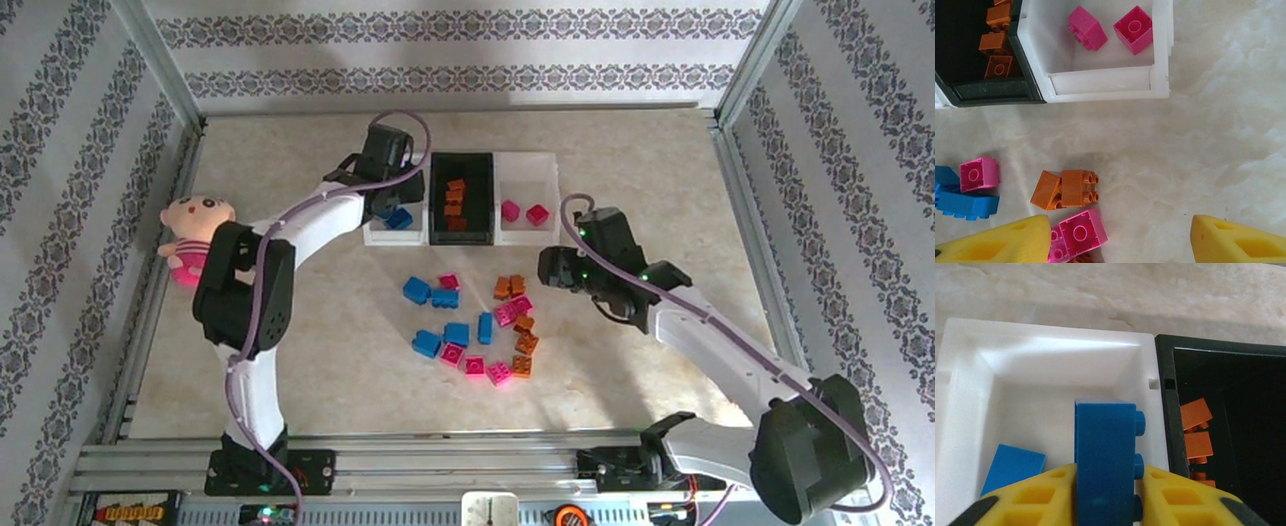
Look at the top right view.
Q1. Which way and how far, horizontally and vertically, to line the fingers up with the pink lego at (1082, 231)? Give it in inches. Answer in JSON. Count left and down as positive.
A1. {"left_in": 1.3, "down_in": 3.3}

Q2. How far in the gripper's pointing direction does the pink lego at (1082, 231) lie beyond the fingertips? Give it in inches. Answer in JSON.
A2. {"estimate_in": 2.9}

